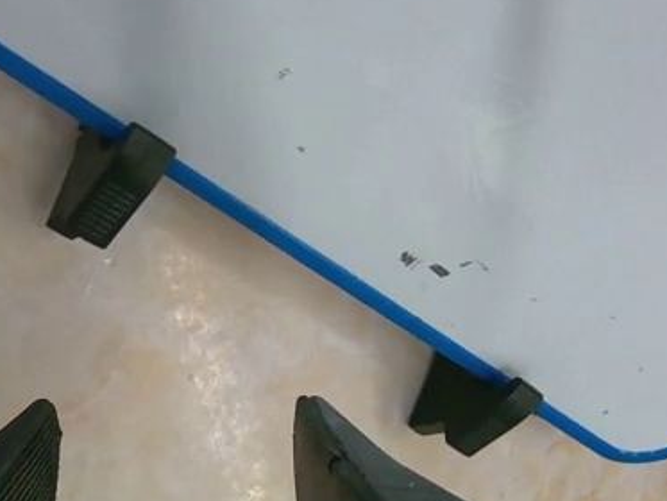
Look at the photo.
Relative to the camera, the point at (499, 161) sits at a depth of 8.1 inches.
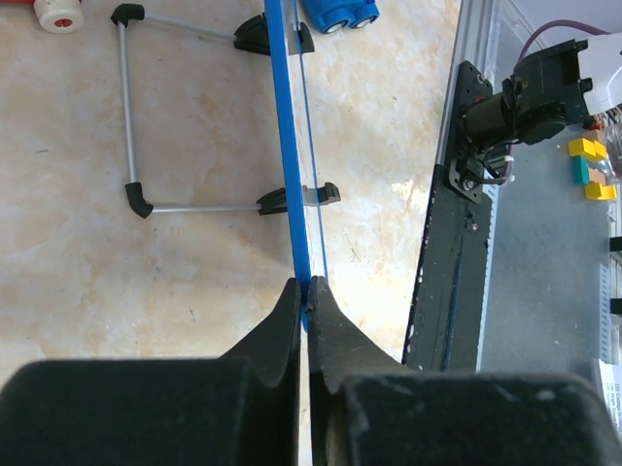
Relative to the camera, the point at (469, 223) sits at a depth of 21.1 inches.
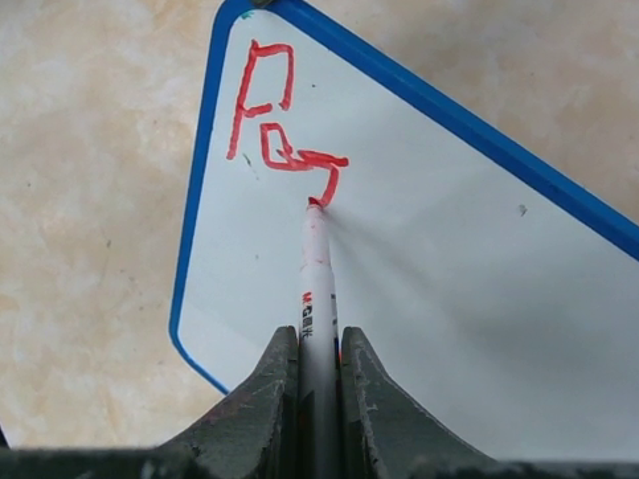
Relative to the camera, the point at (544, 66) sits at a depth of 12.9 inches.
